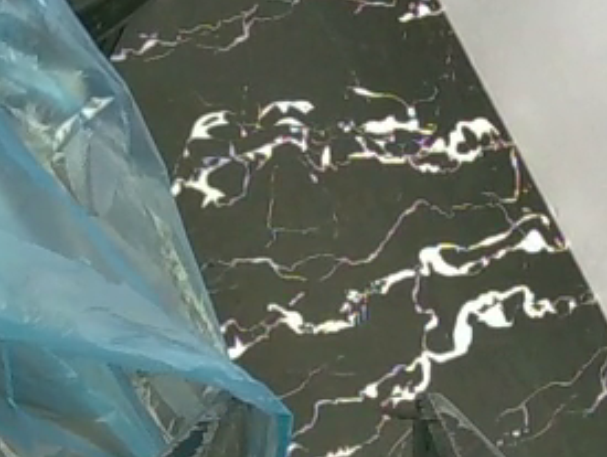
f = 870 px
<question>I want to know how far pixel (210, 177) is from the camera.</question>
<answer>Roughly 473 millimeters.</answer>
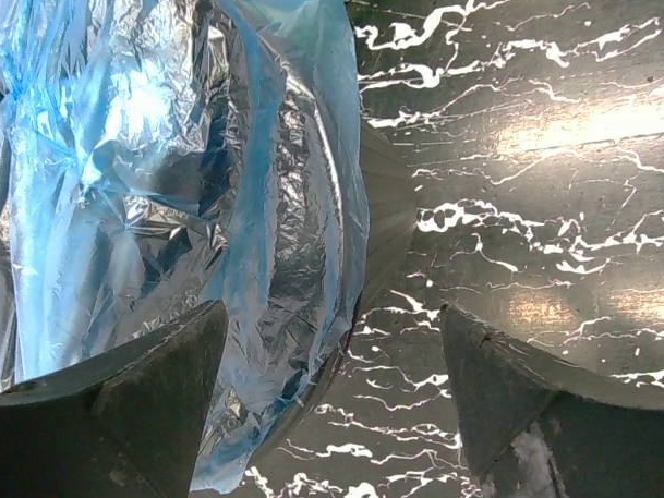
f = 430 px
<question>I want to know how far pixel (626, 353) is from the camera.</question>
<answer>Roughly 355 millimeters.</answer>
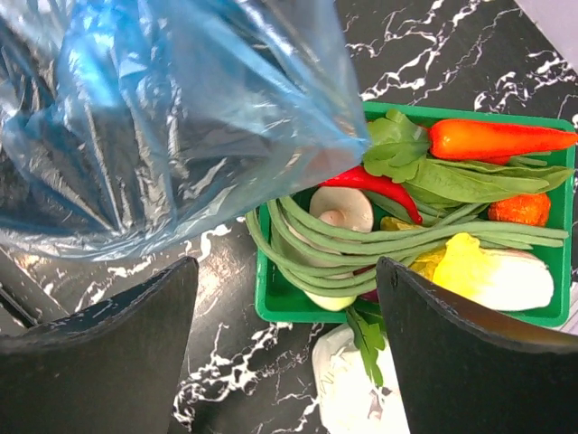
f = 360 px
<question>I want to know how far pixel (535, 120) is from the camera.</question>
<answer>Roughly 415 millimeters.</answer>
